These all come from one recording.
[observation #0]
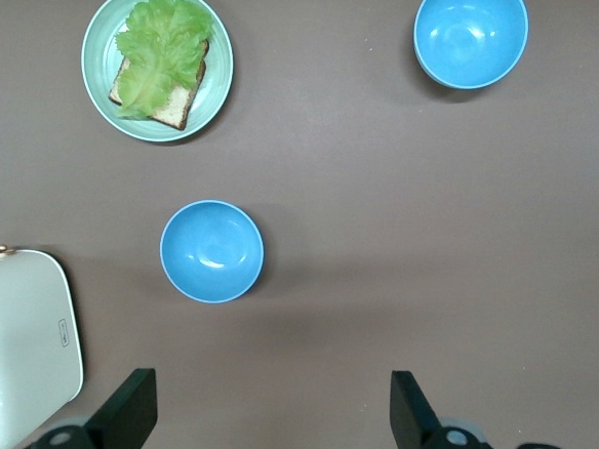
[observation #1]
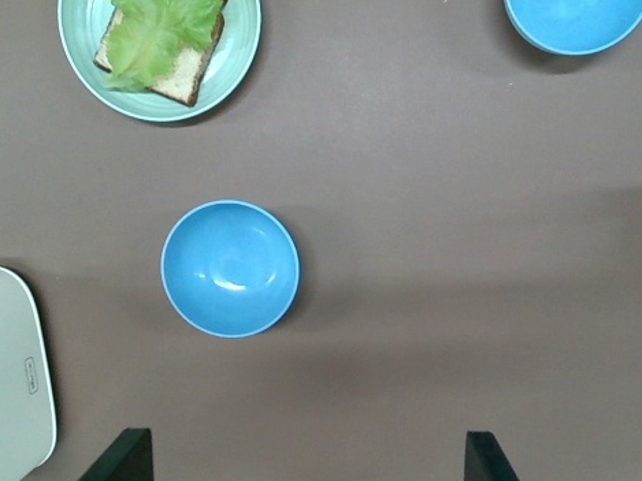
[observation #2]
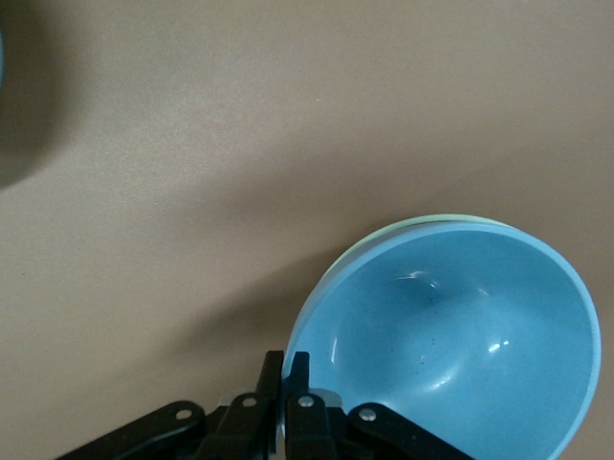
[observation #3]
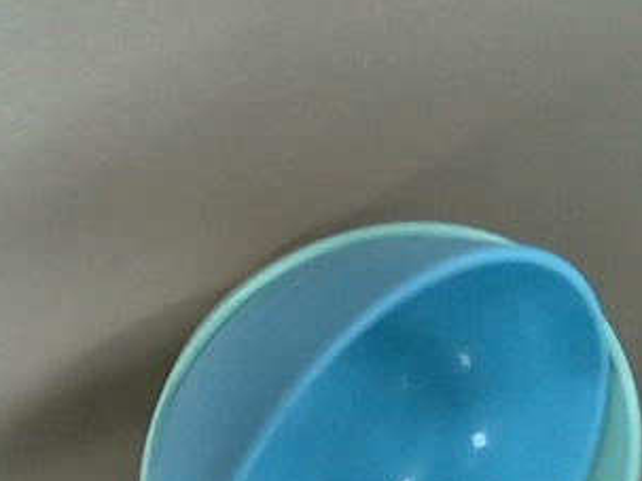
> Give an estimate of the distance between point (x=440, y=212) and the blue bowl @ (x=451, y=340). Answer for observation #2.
It comes to 3.0 inches.
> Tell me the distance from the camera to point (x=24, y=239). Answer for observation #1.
The depth is 23.1 inches.
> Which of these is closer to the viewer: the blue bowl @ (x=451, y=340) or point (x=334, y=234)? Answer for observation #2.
The blue bowl @ (x=451, y=340).
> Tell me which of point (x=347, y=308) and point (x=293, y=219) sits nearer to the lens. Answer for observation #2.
Looks like point (x=347, y=308).
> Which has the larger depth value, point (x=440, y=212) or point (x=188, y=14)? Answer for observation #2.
I think point (x=440, y=212).
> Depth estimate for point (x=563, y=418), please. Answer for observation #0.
Roughly 22.3 inches from the viewpoint.
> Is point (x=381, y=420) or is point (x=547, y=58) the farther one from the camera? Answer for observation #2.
That's point (x=547, y=58).
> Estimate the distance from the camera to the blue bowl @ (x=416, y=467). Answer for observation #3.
It's about 10.2 inches away.
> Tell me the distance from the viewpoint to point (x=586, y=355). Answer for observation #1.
Looks like 21.5 inches.
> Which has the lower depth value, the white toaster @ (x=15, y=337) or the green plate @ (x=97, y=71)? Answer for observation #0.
Closer: the white toaster
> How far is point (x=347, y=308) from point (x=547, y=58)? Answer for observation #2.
Estimated: 7.2 inches.
